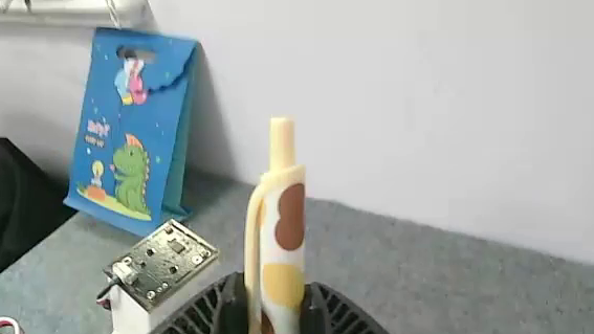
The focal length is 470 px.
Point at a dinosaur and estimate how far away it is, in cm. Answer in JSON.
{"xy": [131, 157], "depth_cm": 66.4}
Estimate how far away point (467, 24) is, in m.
0.430
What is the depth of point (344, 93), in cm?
54.1
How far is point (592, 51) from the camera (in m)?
0.395
